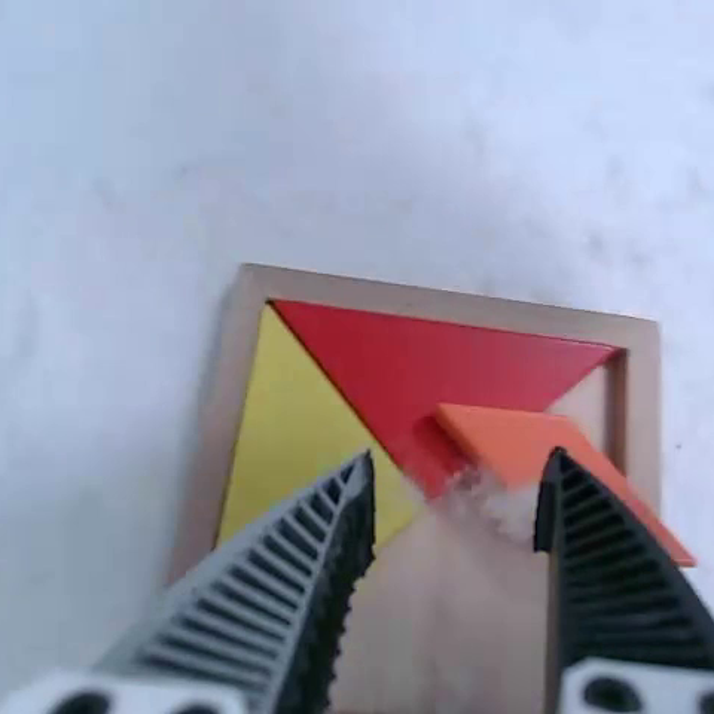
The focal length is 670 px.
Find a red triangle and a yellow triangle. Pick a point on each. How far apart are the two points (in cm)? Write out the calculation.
Red triangle: at (393, 365), depth ≈ 18.2 cm
Yellow triangle: at (301, 430), depth ≈ 17.4 cm
Difference in the image plane ≈ 2.9 cm
Depth difference = 18.2 − 17.4 = 0.8 cm
Distance = √(difference in the image plane² + depth difference²) = √(2.9² + 0.8²) = 3.0 cm
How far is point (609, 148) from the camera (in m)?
0.223
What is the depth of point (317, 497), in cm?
11.1
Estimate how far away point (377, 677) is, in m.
0.162
